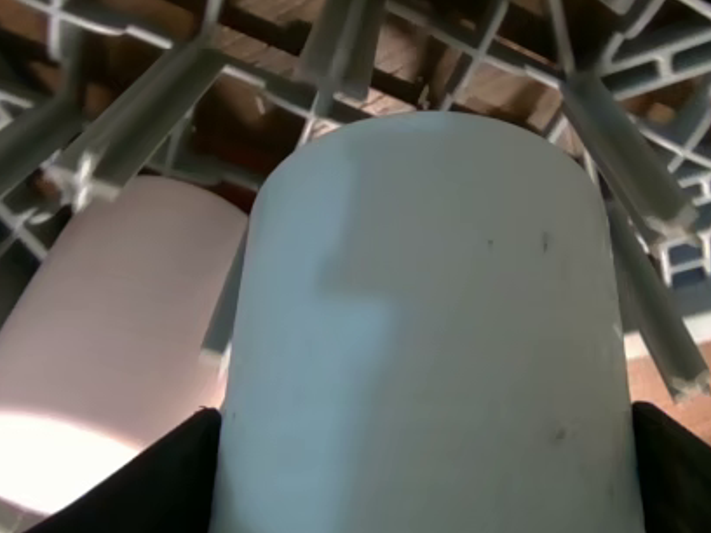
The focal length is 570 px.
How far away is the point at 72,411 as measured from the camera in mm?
141

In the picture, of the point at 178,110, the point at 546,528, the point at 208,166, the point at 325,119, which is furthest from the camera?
the point at 208,166

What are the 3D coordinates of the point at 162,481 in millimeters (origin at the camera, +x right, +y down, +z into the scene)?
(-25, 28, 78)

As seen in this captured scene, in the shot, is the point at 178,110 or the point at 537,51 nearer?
the point at 178,110

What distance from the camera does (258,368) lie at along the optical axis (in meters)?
0.09

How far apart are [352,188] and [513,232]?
0.082 ft

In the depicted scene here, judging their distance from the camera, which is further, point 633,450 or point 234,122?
point 234,122

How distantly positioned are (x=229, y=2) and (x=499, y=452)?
15.9 cm

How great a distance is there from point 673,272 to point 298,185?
0.596ft

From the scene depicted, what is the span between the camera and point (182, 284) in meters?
0.17

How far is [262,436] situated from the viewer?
0.08 metres

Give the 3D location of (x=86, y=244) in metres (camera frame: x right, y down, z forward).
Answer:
(-0.079, -0.007, 0.176)

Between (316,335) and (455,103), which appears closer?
(316,335)

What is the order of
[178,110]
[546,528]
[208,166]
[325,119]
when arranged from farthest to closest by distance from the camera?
[208,166], [325,119], [178,110], [546,528]

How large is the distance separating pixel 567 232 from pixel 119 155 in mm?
91

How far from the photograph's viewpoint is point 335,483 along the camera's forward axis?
0.234ft

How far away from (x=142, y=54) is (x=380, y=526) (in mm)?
169

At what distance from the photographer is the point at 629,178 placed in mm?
124

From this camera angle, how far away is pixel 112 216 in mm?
183

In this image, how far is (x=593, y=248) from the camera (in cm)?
8.9

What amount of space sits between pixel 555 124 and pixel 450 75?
38mm

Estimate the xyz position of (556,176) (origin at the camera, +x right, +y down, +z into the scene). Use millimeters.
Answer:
(33, -15, 90)

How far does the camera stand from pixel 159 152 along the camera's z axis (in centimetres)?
19.2
